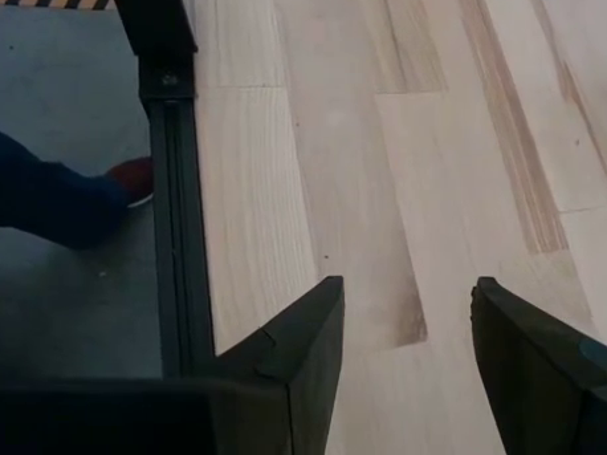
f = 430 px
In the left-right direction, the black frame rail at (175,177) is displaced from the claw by 9.8 centimeters left.
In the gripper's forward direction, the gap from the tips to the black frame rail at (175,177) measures 9.3 centimeters.
